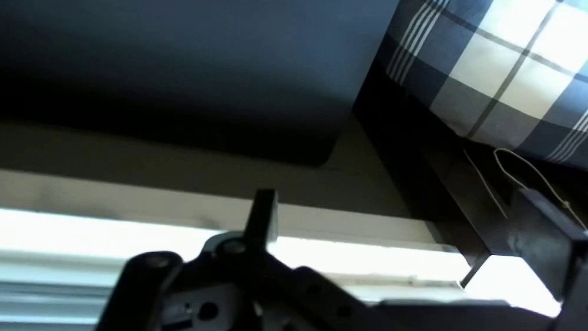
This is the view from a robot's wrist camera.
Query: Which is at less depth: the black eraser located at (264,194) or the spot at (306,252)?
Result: Not in this picture
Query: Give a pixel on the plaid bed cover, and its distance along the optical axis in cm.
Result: (546,45), 60.0 centimeters
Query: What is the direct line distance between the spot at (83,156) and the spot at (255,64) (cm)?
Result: 23.3
